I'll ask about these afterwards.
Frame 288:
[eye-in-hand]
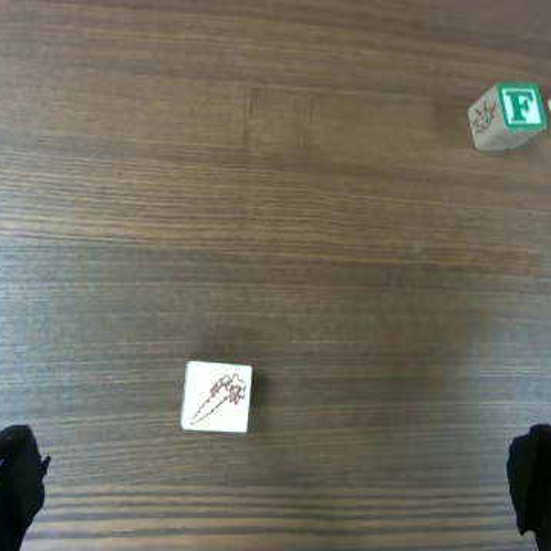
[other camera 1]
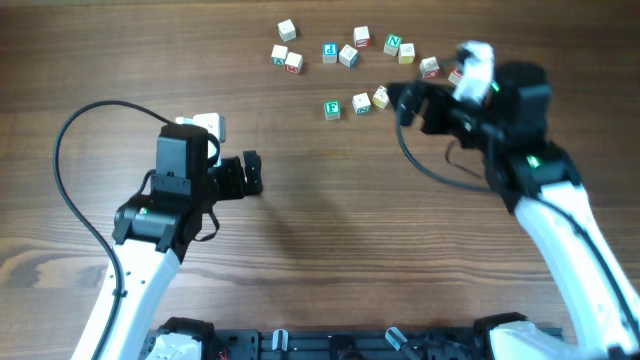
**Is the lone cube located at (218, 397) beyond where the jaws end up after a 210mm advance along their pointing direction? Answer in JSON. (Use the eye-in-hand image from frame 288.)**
{"answer": false}

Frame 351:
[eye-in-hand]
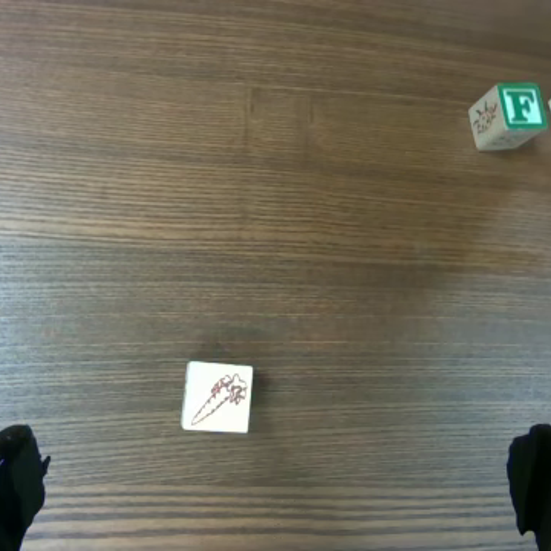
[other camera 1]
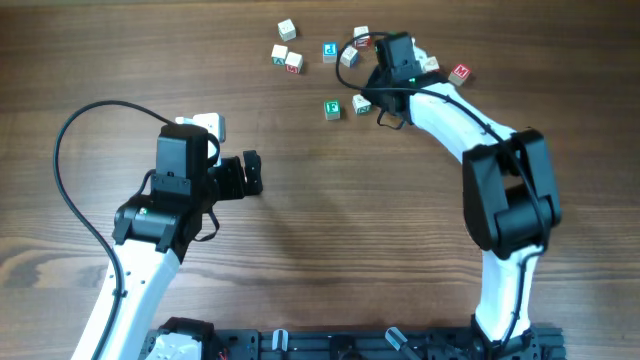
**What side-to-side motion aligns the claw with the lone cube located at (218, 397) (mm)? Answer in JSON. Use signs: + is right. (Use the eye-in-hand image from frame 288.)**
{"right_mm": -29}

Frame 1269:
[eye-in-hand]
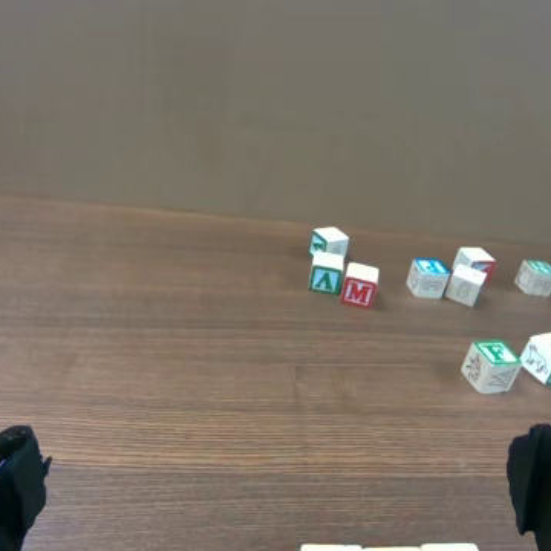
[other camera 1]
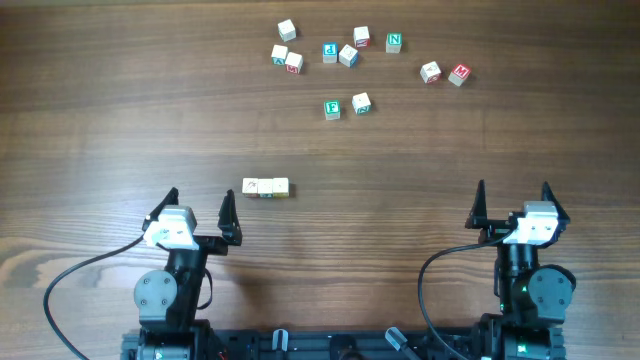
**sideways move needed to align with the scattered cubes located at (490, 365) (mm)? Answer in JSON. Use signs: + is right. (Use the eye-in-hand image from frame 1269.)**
{"right_mm": 158}

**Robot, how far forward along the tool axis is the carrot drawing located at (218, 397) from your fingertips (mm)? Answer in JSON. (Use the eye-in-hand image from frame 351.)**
{"answer_mm": 106}

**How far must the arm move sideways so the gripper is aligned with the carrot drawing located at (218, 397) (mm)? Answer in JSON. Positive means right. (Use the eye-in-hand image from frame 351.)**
{"right_mm": -29}

